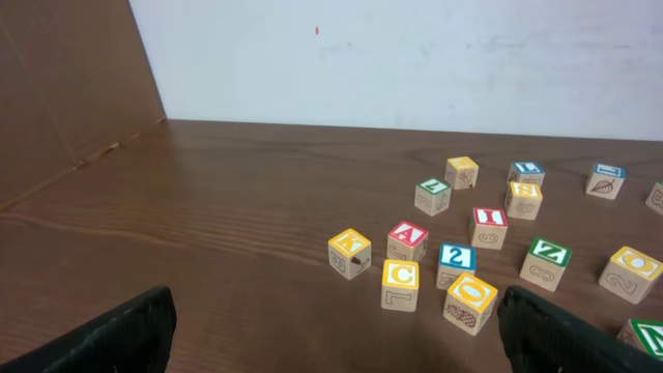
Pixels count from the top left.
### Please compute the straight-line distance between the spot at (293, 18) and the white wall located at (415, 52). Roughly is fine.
Looks like 21 centimeters.

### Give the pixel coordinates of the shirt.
I don't see any shirt in this image.

